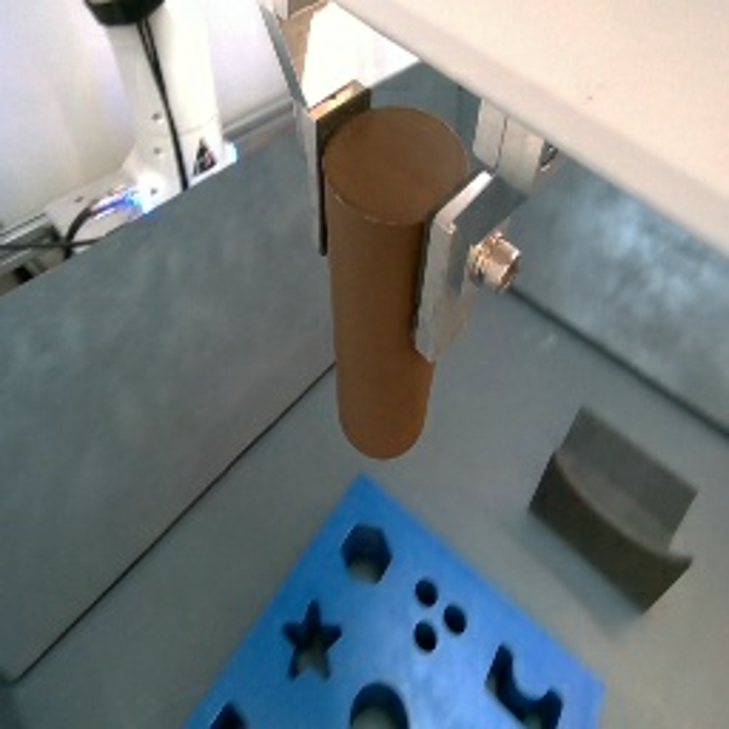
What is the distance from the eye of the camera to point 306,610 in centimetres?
35.0

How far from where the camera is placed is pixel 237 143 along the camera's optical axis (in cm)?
95.2

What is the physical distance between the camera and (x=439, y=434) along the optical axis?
506 millimetres

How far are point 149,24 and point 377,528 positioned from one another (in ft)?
1.544

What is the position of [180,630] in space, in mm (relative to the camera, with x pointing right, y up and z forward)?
(-153, -173, 387)

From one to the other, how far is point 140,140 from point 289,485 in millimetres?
385

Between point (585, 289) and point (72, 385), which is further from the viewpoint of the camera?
point (585, 289)

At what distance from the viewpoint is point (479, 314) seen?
2.014ft

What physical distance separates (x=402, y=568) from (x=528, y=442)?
8.39 inches

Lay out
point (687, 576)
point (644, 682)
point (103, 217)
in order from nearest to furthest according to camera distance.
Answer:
point (644, 682), point (687, 576), point (103, 217)

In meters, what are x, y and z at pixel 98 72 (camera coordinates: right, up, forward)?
(-0.447, 0.384, 0.765)

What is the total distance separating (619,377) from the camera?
559mm

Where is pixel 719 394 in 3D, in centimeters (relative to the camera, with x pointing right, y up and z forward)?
(42.3, -2.3, 51.4)

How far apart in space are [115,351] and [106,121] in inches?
22.22

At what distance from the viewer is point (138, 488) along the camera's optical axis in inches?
16.45

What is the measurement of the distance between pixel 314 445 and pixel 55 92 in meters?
0.658

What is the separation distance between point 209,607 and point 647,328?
0.556 m

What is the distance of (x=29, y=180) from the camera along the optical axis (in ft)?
2.486

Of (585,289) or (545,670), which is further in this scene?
(585,289)

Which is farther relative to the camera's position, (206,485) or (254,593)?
(206,485)

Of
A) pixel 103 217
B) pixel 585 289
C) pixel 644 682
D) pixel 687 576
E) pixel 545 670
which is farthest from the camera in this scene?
pixel 103 217

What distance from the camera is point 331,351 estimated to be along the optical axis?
1.852ft

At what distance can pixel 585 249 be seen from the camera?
59.2cm
